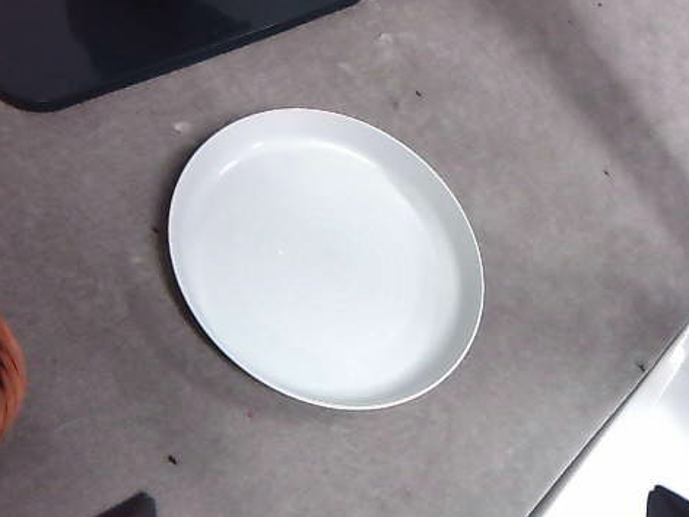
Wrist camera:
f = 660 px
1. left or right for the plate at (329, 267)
Left
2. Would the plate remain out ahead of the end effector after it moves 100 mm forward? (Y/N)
Y
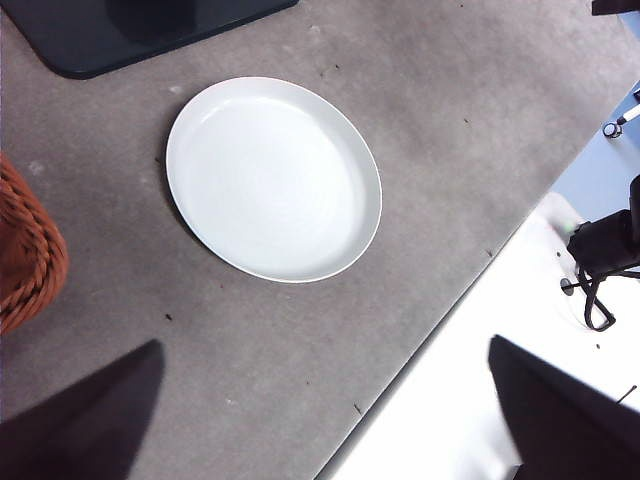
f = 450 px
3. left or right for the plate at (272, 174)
Left
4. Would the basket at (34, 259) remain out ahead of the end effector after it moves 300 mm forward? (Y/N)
N
